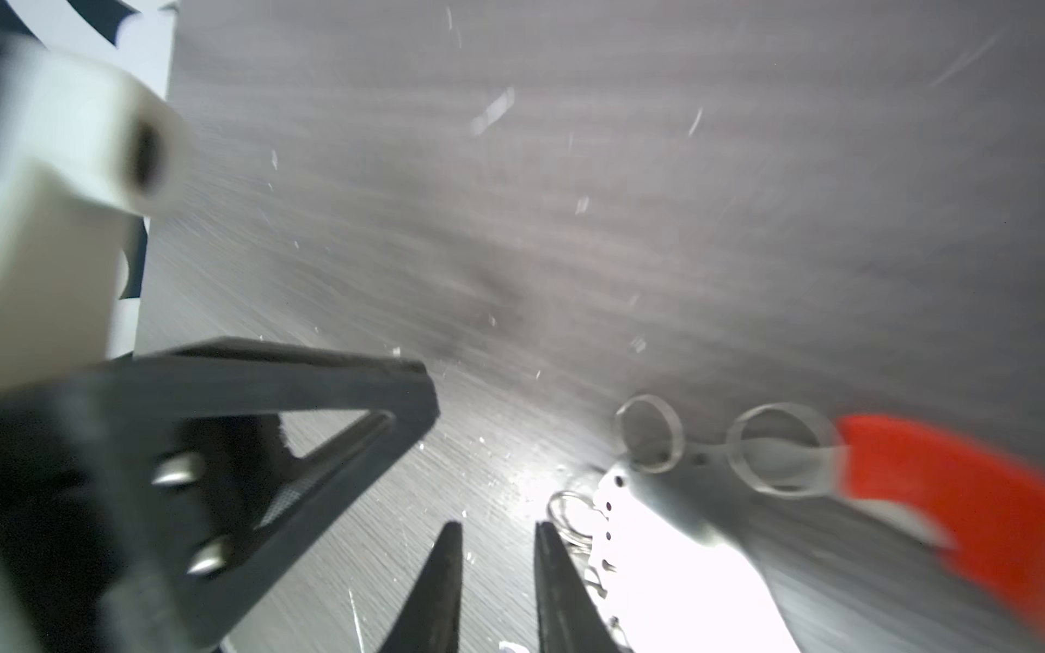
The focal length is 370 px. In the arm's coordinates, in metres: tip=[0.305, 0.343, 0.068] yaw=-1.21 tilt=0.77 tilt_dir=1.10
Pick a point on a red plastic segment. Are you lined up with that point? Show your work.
Red plastic segment: pixel (916, 466)
Spot straight below the gripper: (578, 484)
Gap right in the image ≈ 0.088 m
Gap up in the image ≈ 0.019 m
Image right, in the arm's axes = (cos(yaw), sin(yaw)) = (cos(-1.21), sin(-1.21)) = (0.353, -0.936)
Image up, in the arm's axes = (-sin(yaw), cos(yaw)) = (0.936, 0.353)
Move = gap right × image right + gap up × image up = 0.088 × (0.353, -0.936) + 0.019 × (0.936, 0.353) = (0.049, -0.076) m
Goal = tip + move = (0.305, 0.343) + (0.049, -0.076) = (0.354, 0.267) m
Length of the move = √(0.049² + (-0.076)²) = 0.090 m
Lined up (within 0.02 m)? 0.090 ≥ 0.02, so no
